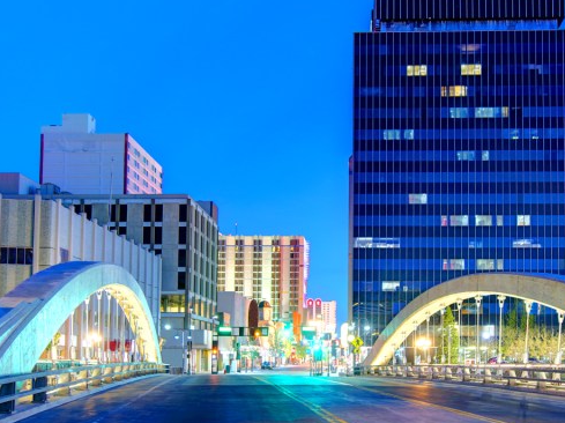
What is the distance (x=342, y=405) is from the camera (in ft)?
82.3

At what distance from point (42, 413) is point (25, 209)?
46.9m

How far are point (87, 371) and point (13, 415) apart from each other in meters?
12.3

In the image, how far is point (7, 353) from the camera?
2008cm

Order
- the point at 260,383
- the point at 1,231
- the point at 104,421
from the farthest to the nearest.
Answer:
the point at 1,231 → the point at 260,383 → the point at 104,421

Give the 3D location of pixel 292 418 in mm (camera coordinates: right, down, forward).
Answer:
(217, 4307, 20393)

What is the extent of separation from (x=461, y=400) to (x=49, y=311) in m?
12.2

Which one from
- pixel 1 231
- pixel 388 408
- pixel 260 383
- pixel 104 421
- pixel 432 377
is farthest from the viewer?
pixel 1 231

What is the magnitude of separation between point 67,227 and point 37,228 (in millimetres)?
4534

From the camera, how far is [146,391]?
112ft

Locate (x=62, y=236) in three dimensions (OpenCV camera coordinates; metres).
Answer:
(-15.62, 1.77, 70.38)

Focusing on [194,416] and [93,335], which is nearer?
[194,416]

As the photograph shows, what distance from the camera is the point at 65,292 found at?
27.1 meters

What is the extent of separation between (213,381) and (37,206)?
2415 centimetres

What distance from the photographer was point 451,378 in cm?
5095

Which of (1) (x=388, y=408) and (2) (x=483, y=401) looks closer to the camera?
(1) (x=388, y=408)

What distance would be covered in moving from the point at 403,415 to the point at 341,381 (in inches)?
1083

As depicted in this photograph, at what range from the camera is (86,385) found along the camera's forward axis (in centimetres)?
3213

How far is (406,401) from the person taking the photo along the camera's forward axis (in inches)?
1073

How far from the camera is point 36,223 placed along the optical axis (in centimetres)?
6710

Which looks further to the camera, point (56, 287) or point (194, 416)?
point (56, 287)

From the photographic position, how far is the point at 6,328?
2156cm

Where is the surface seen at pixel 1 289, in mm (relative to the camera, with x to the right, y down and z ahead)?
(-18876, 5245, 66617)
